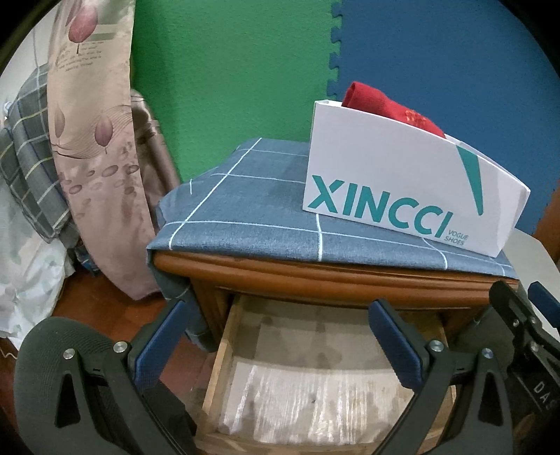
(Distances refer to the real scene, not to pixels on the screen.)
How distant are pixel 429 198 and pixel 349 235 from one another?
97 millimetres

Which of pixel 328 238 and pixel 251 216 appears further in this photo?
pixel 251 216

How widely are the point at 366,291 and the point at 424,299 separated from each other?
0.064m

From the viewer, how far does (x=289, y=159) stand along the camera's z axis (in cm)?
35.9

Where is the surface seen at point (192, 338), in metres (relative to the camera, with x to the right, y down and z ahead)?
(-0.160, 0.187, 0.346)

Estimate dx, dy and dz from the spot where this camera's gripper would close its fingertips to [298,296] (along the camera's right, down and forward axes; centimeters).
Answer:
(1.7, 1.5, 4.6)

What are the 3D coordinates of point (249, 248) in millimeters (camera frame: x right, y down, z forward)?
(-23, 9, 169)

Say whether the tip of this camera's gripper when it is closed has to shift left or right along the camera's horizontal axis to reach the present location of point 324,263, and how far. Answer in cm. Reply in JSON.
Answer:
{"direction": "right", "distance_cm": 3.7}

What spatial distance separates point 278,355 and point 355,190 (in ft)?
0.894

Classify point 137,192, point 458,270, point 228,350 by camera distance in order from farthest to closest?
point 137,192
point 228,350
point 458,270

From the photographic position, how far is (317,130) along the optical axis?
0.572 feet

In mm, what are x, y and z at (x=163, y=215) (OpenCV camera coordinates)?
(-305, -58, 514)

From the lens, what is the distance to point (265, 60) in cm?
40.5

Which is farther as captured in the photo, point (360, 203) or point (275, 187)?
point (275, 187)

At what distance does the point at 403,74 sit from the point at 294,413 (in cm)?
70.7

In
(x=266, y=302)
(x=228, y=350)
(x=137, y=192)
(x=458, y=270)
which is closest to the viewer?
(x=458, y=270)

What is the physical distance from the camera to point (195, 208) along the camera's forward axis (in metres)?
0.218

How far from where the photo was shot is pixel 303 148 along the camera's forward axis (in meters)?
0.419

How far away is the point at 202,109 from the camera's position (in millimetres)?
512

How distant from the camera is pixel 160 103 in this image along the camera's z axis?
0.510 meters

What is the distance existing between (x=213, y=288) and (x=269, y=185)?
0.148m

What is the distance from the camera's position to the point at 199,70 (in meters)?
0.440

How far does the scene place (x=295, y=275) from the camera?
0.171 metres

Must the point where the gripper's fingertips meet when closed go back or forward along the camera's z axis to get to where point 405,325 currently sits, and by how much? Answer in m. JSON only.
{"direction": "back", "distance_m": 0.052}

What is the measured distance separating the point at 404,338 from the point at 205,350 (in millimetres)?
418

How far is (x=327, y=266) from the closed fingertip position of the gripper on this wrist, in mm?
55

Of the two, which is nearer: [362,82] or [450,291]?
[450,291]
